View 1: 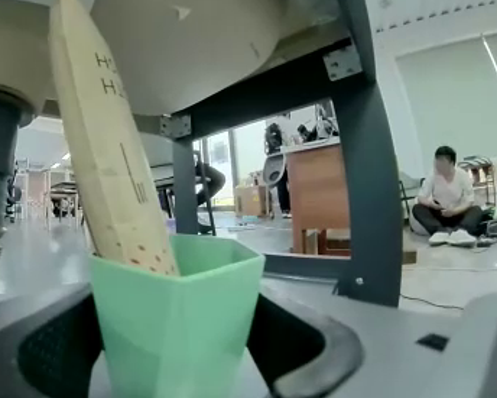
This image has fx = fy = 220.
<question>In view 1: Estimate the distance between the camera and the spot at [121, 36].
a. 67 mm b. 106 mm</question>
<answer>b.</answer>
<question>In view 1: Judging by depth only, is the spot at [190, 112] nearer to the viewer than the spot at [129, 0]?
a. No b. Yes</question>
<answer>a.</answer>
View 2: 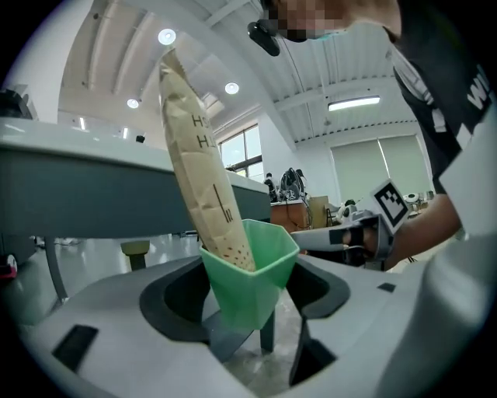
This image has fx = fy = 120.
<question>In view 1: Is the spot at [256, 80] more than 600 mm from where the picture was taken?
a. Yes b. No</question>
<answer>b.</answer>
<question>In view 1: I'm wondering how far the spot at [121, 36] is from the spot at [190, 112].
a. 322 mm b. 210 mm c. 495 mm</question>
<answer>a.</answer>
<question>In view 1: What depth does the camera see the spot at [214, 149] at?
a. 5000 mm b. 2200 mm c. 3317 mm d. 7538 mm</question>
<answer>a.</answer>
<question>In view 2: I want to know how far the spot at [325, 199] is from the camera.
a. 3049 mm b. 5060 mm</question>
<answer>a.</answer>
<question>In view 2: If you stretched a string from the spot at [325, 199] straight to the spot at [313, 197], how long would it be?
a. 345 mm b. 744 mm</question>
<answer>a.</answer>
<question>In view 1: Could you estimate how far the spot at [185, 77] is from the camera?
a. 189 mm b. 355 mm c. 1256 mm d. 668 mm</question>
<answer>a.</answer>
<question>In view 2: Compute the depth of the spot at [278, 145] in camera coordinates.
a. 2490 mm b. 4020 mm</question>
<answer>b.</answer>
